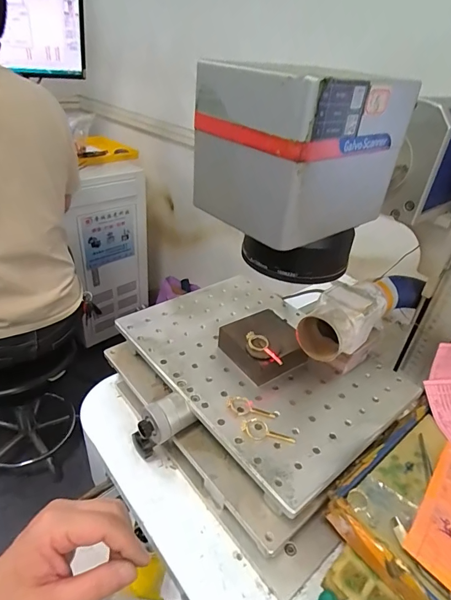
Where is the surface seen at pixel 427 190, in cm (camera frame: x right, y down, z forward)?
(19.0, -10.3, 35.5)

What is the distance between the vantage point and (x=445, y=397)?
0.44 m

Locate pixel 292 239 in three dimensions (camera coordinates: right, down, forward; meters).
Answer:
(0.042, -0.038, 0.234)

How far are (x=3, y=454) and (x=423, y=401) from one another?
1.16 m

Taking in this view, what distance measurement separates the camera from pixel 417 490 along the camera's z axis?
0.35m

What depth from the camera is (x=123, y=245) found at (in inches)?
55.89

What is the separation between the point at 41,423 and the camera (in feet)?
3.93

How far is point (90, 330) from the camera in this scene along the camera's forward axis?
157.8 centimetres

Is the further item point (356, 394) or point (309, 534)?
point (356, 394)

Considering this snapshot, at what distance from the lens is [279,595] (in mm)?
323

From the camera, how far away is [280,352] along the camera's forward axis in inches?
15.66

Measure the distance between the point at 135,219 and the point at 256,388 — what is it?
1.13m

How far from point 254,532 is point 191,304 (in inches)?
11.10

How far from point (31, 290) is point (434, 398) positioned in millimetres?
867

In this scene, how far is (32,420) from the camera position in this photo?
1196mm

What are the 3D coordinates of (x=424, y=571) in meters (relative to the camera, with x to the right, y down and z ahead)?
(0.155, 0.212, 0.294)

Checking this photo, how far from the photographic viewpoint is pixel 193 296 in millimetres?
527

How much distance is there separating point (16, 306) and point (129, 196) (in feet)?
1.94

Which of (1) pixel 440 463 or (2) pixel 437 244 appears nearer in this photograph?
(1) pixel 440 463

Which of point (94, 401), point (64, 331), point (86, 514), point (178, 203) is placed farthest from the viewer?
point (178, 203)

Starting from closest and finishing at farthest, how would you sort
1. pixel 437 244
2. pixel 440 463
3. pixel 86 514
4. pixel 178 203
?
pixel 86 514
pixel 440 463
pixel 437 244
pixel 178 203

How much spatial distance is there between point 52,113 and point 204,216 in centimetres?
86.5
